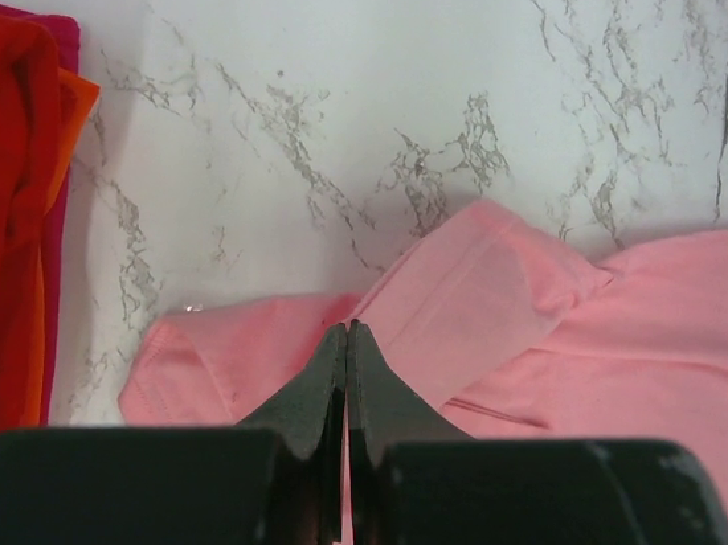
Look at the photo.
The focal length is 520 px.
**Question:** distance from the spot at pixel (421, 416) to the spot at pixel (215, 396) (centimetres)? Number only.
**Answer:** 20.3

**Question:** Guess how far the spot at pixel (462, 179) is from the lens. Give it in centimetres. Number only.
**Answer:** 28.9

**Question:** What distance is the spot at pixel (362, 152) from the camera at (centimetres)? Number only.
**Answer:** 28.1

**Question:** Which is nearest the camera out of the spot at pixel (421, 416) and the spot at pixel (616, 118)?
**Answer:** spot at pixel (421, 416)

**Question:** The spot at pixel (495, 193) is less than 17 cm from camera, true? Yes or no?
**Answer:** No.

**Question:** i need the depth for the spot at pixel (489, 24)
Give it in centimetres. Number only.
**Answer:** 29.2

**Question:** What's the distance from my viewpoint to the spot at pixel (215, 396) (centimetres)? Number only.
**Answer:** 26.4

